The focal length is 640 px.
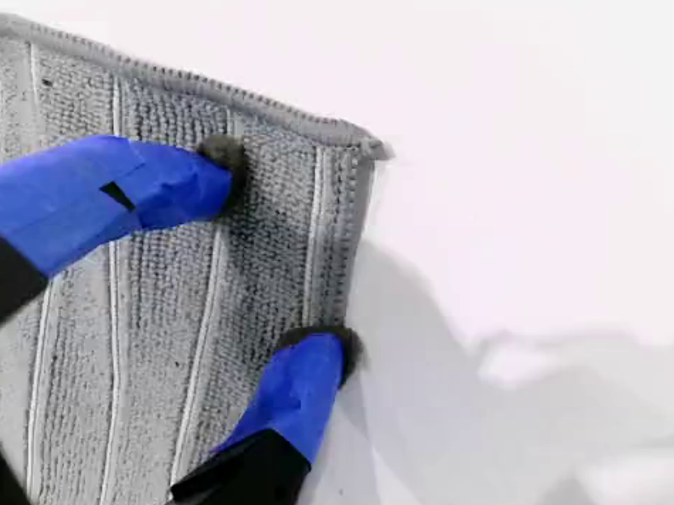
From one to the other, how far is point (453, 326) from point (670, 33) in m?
0.066

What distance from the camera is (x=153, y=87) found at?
165 millimetres

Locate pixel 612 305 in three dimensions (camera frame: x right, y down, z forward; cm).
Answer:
(5.1, 1.0, 11.5)

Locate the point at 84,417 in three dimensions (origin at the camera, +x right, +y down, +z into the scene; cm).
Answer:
(-7.1, 4.7, 18.7)

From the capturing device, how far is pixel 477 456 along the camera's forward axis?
0.421 feet

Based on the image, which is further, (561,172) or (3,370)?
(3,370)

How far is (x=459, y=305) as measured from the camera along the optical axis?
0.129 meters

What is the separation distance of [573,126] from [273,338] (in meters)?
0.081

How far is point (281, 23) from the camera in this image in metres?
0.145

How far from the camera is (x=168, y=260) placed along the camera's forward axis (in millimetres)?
166

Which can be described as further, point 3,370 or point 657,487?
point 3,370

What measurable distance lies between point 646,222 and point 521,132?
0.092 feet

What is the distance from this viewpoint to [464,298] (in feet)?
0.420

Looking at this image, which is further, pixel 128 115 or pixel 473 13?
pixel 128 115

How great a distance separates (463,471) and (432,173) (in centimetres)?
6.2

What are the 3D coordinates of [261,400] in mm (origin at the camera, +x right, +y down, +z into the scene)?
(-14, 28, 120)

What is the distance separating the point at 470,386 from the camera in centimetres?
12.9

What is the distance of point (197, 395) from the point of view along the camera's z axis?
165 mm

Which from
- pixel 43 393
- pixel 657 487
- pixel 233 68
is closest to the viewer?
pixel 657 487

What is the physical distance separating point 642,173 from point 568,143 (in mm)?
14

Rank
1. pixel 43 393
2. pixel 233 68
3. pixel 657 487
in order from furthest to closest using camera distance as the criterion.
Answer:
pixel 43 393 > pixel 233 68 > pixel 657 487

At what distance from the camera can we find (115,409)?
18.0cm

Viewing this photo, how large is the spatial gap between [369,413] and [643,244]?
0.066 metres
